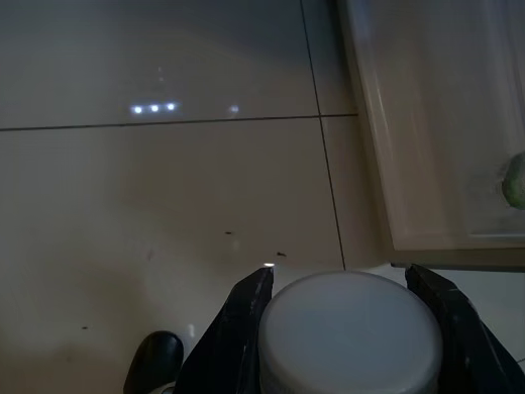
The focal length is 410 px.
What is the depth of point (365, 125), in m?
0.767
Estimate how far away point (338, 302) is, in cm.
8.5
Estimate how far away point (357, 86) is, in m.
0.763
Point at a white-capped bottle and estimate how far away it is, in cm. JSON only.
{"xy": [351, 349], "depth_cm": 7.4}
